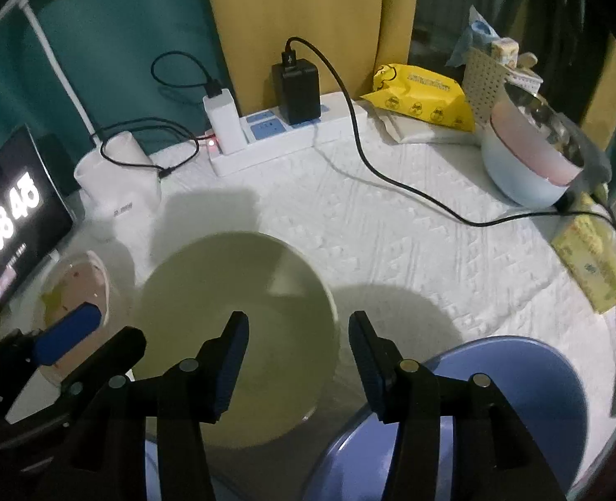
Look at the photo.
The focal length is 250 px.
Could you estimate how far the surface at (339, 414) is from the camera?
It's roughly 0.142 m from the lens.
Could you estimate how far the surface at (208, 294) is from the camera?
It's roughly 0.159 m from the lens.
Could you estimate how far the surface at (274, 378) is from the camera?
It's roughly 0.151 m from the lens.
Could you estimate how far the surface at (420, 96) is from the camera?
It's roughly 0.223 m from the lens.
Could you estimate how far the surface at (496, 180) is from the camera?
It's roughly 0.199 m from the lens.
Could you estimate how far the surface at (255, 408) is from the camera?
It's roughly 0.129 m from the lens.
